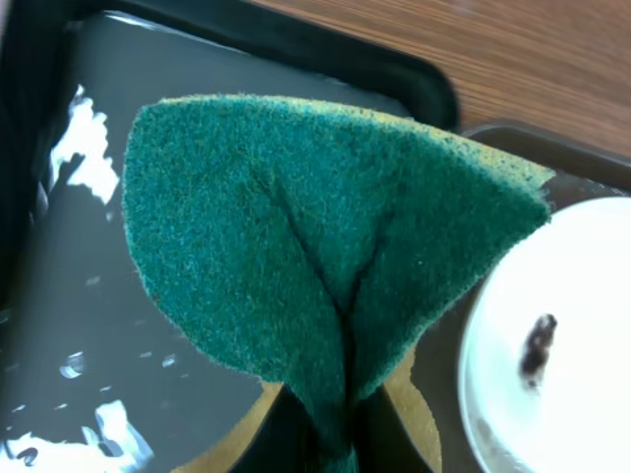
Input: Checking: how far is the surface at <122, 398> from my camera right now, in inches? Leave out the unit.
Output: 8.3
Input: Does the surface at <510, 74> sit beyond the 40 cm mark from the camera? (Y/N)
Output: N.
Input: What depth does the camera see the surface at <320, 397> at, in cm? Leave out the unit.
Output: 7.3
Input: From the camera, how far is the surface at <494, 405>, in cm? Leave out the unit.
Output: 24.0
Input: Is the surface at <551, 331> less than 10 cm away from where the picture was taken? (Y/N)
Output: N.
